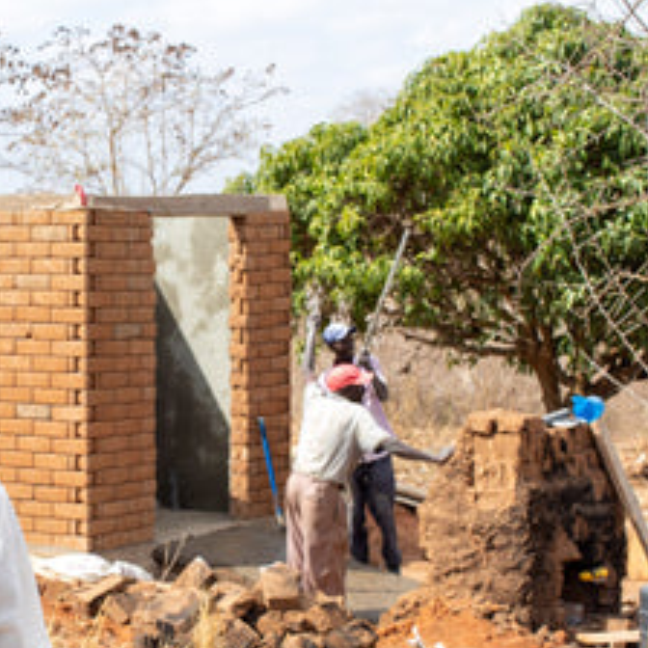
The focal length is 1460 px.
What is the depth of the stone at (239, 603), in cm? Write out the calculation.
Opposite edges: (218, 593), (264, 610)
Real size ≈ 24.0 cm
Size in pixels = sqrt((264 - 218)^2 + (610 - 593)^2) = 49 px
Distance from the camera = focal length * real size / size in pixels = 1460 * 24.0 / 49 = 715.1 cm
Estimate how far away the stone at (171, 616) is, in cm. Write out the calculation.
Opposite edges: (133, 613), (200, 613)
Real size ≈ 32.0 cm
Size in pixels = 200 - 133 = 67 px
Distance from the camera = focal length * real size / size in pixels = 1460 * 32.0 / 67 = 697.3 cm
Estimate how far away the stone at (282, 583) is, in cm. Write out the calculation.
Opposite edges: (279, 562), (279, 609)
Real size ≈ 23.8 cm
Size in pixels = 609 - 562 = 47 px
Distance from the camera = focal length * real size / size in pixels = 1460 * 23.8 / 47 = 739.3 cm
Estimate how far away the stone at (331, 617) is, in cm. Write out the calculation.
Opposite edges: (305, 617), (351, 617)
Real size ≈ 23.0 cm
Size in pixels = 351 - 305 = 46 px
Distance from the camera = focal length * real size / size in pixels = 1460 * 23.0 / 46 = 730.0 cm
